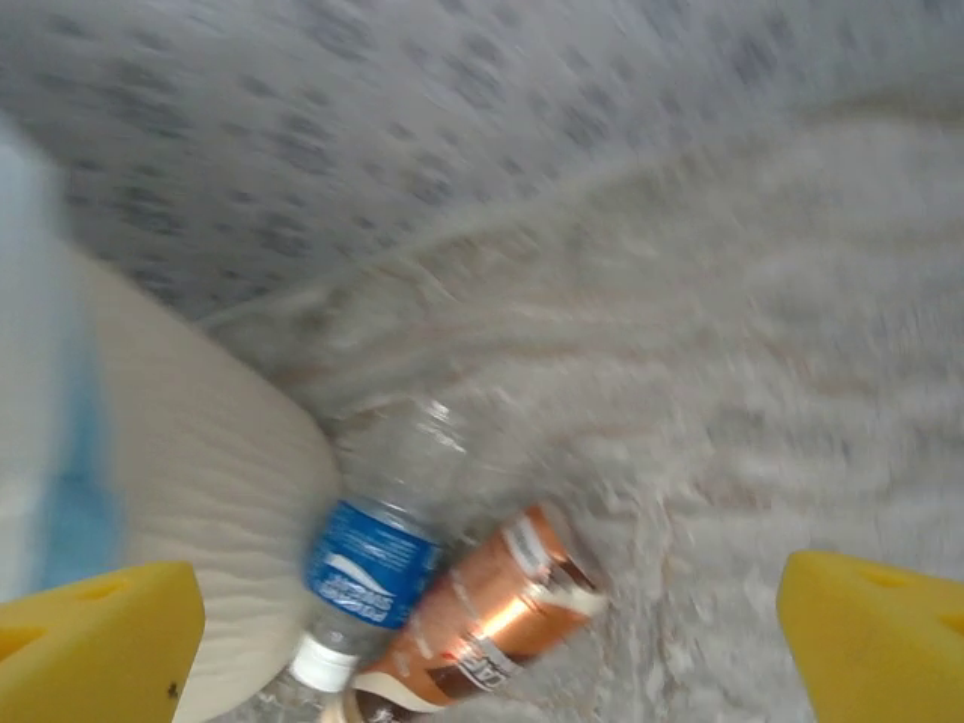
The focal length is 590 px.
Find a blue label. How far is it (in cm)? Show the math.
Position in the image: (369, 568)
Edge pixels: (315, 543), (420, 591)
Span in the image = sqrt((420 - 315)**2 + (591 - 543)**2) = 115 px
True span ~ 6.0 cm
Distance = focal length * true span / span in the image = 590 * 6.0 / 115 = 30.8 cm
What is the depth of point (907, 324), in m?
0.318
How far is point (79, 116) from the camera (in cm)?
31.7
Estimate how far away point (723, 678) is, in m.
0.281
